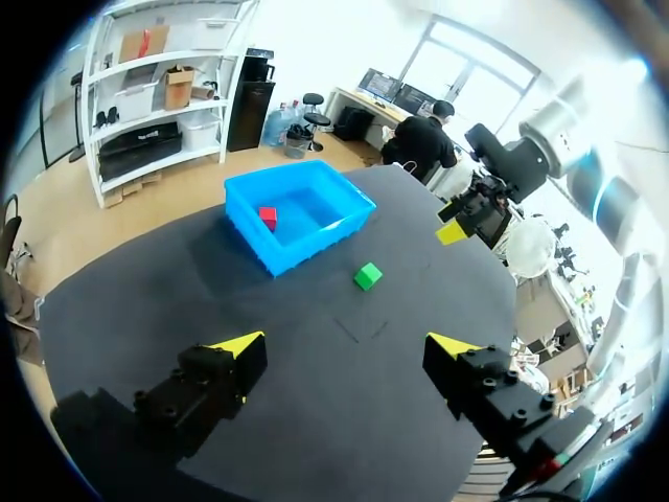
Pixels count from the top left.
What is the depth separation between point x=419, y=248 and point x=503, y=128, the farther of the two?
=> 147.0 centimetres
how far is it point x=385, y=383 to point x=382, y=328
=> 8.8 centimetres
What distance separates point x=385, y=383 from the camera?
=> 27.1 centimetres
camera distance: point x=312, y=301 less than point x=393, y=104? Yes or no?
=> yes
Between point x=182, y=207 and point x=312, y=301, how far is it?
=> 133.2 centimetres
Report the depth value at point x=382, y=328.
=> 32.9 centimetres
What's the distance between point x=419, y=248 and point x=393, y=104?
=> 272.7 centimetres
